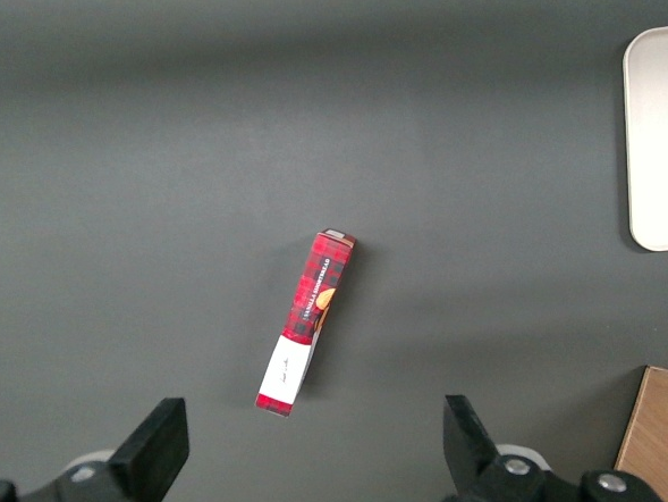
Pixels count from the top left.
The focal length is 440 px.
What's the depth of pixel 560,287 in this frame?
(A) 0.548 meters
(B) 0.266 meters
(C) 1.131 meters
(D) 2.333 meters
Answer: (A)
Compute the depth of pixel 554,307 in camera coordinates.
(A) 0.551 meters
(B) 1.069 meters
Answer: (A)
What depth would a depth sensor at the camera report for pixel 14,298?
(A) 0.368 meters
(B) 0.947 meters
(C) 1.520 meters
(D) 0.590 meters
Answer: (D)
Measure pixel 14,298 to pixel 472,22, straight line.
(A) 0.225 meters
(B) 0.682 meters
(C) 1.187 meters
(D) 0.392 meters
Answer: (B)
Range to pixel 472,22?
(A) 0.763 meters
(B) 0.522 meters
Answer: (B)
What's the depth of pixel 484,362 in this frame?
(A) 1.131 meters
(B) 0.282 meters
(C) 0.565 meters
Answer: (C)
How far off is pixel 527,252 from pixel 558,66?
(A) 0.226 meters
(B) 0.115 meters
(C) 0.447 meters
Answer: (A)
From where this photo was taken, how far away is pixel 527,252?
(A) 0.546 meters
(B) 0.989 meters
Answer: (A)
